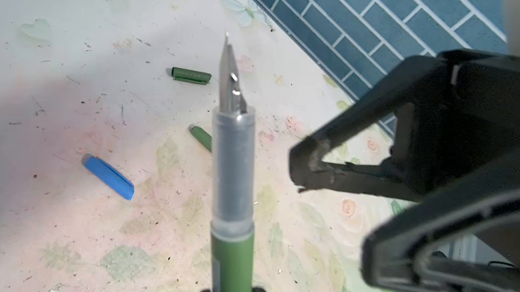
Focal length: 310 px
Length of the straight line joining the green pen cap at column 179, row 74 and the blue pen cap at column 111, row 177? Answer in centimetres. 16.9 cm
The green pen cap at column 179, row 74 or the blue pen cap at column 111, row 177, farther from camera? the green pen cap
